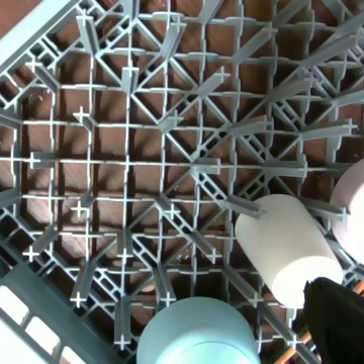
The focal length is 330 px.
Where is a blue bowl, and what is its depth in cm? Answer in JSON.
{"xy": [198, 334], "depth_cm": 27.9}
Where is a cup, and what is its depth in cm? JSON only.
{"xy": [287, 249], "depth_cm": 26.7}
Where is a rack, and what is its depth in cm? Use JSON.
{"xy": [102, 152], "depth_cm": 34.5}
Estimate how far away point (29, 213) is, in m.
0.348
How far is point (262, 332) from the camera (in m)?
0.361
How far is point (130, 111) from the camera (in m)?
0.338
